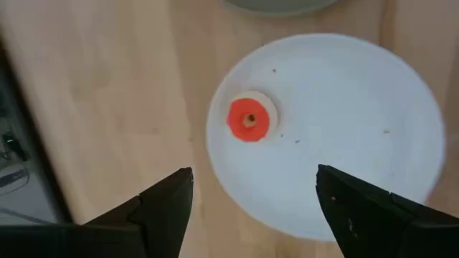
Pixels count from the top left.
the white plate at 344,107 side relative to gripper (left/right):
right
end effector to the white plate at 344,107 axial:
10.2 centimeters
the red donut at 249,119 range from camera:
22.8 centimeters
